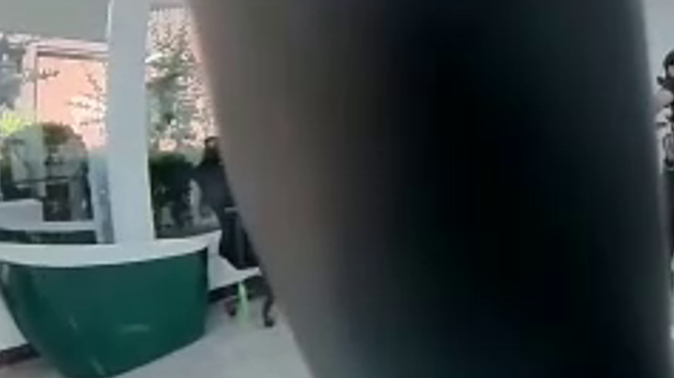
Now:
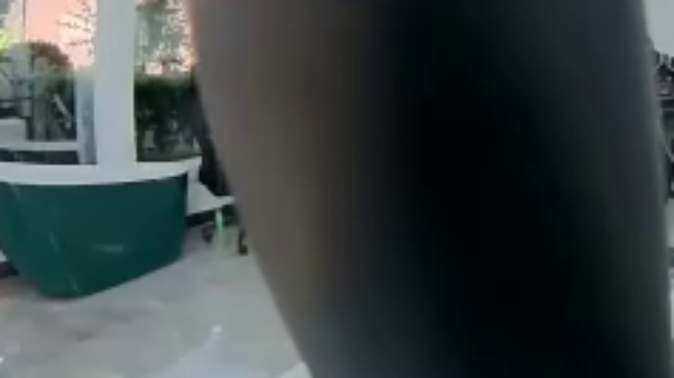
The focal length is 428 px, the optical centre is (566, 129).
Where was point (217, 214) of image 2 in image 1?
[240, 287]
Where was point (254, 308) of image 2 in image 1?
out of view
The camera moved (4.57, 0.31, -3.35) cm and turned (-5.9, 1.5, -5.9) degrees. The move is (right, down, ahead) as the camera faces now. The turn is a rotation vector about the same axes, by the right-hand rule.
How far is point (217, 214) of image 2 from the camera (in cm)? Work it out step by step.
Same point in image 1: (240, 287)
Lens distortion: too large to triangulate
Depth by eye ≈ 245.7 cm
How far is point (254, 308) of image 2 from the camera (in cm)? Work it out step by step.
Same point in image 1: out of view, so can't triangulate
Depth by eye ≈ 169.3 cm
